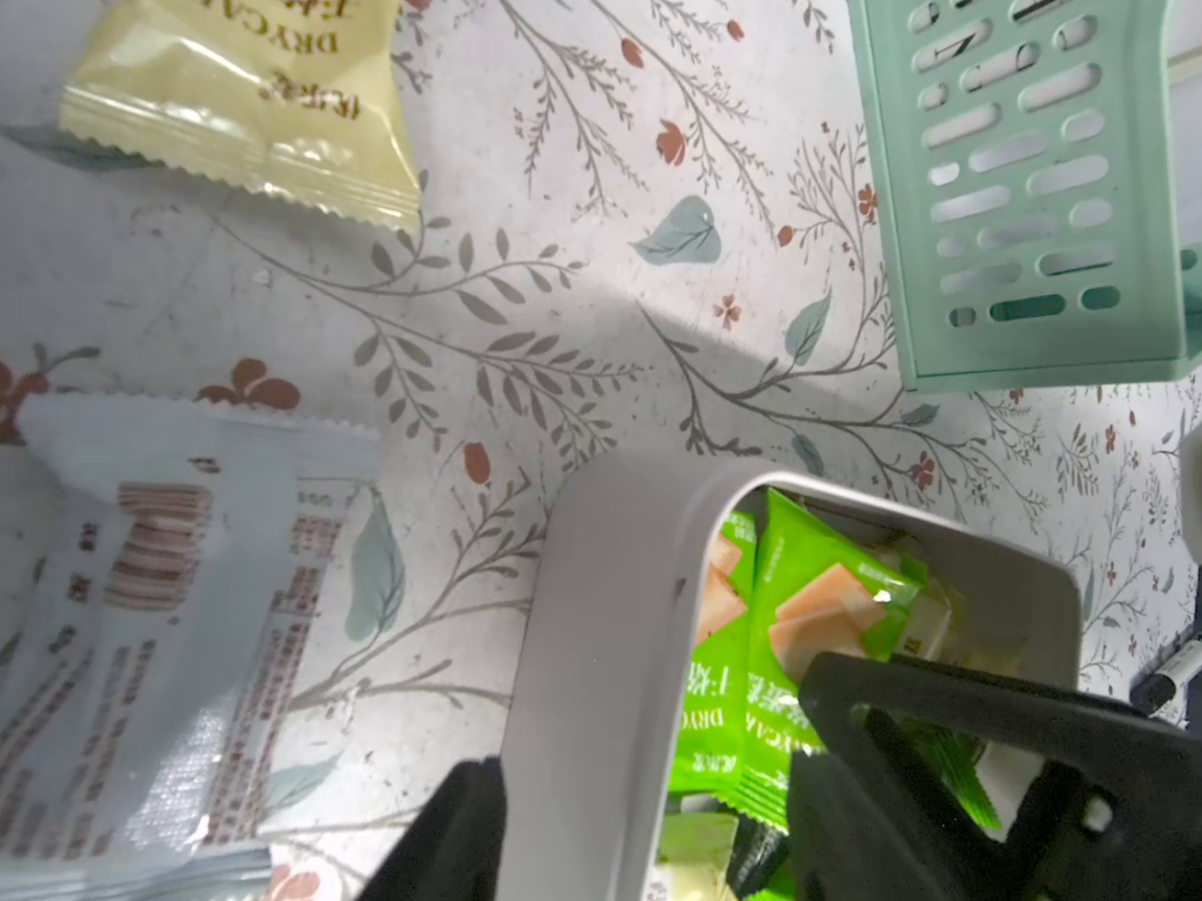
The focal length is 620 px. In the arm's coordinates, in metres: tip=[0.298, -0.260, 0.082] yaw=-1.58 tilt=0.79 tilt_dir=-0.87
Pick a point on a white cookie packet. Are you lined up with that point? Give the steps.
White cookie packet: at (96, 818)
Going straight down, the gripper lands at: (467, 664)
Gap right in the picture ≈ -0.067 m
Gap up in the picture ≈ -0.006 m
Picture right, in the arm's axes = (cos(yaw), sin(yaw)) = (cos(-1.58), sin(-1.58)) = (-0.009, -1.000)
Picture up, in the arm's axes = (-sin(yaw), cos(yaw)) = (1.000, -0.009)
Move = gap right × picture right + gap up × picture up = -0.067 × (-0.009, -1.000) + (-0.006) × (1.000, -0.009) = (-0.005, 0.067) m
Target = tip + move = (0.298, -0.260) + (-0.005, 0.067) = (0.293, -0.193) m
Length of the move = √((-0.005)² + 0.067²) = 0.067 m
Lined up (within 0.02 m)? 0.067 ≥ 0.02, so no
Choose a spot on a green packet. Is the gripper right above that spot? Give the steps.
Green packet: at (708, 742)
Going straight down, the gripper lands at: (467, 664)
Gap right in the picture ≈ 0.053 m
Gap up in the picture ≈ -0.022 m
Picture right, in the arm's axes = (cos(yaw), sin(yaw)) = (cos(-1.58), sin(-1.58)) = (-0.009, -1.000)
Picture up, in the arm's axes = (-sin(yaw), cos(yaw)) = (1.000, -0.009)
Move = gap right × picture right + gap up × picture up = 0.053 × (-0.009, -1.000) + (-0.022) × (1.000, -0.009) = (-0.022, -0.053) m
Target = tip + move = (0.298, -0.260) + (-0.022, -0.053) = (0.276, -0.313) m
Length of the move = √((-0.022)² + (-0.053)²) = 0.057 m
Lined up (within 0.02 m)? 0.057 ≥ 0.02, so no
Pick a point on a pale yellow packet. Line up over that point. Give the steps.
Pale yellow packet: at (231, 76)
Going straight down, the gripper lands at: (467, 664)
Gap right in the picture ≈ -0.050 m
Gap up in the picture ≈ 0.109 m
Picture right, in the arm's axes = (cos(yaw), sin(yaw)) = (cos(-1.58), sin(-1.58)) = (-0.009, -1.000)
Picture up, in the arm's axes = (-sin(yaw), cos(yaw)) = (1.000, -0.009)
Move = gap right × picture right + gap up × picture up = -0.050 × (-0.009, -1.000) + 0.109 × (1.000, -0.009) = (0.109, 0.049) m
Target = tip + move = (0.298, -0.260) + (0.109, 0.049) = (0.407, -0.211) m
Length of the move = √(0.109² + 0.049²) = 0.120 m
Already lined up (within 0.02 m)? 0.120 ≥ 0.02, so no
